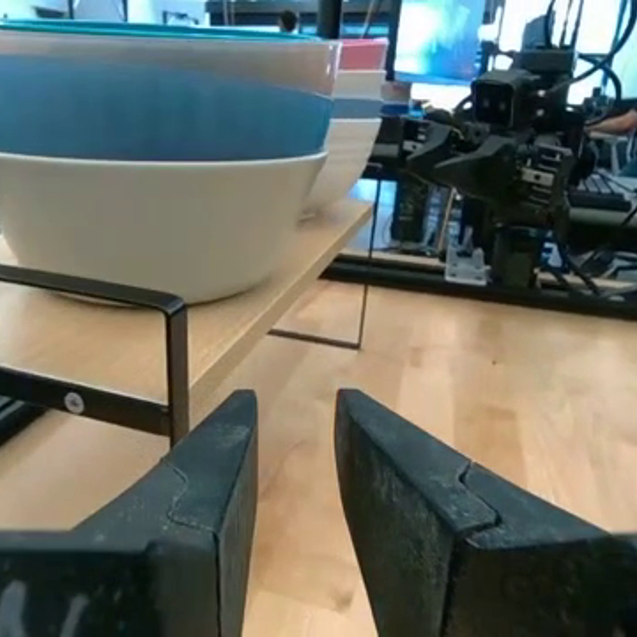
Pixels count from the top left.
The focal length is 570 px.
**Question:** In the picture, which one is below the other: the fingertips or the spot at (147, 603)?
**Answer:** the spot at (147, 603)

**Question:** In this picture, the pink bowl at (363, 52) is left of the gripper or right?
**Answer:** right

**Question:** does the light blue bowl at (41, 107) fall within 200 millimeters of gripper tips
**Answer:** yes

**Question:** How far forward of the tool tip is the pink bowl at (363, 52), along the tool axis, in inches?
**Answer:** about 12.8 inches

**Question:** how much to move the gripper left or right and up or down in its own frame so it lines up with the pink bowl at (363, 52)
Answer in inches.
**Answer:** 2.6 inches to the right; 3.8 inches up

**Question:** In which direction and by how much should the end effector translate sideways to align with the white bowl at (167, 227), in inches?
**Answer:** 1.6 inches to the left

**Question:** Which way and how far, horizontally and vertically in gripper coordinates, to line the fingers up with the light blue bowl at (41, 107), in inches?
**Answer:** 3.2 inches to the left; 2.3 inches up

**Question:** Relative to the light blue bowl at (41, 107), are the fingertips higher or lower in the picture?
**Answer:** lower

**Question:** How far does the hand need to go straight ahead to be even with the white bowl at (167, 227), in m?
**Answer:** about 0.116 meters

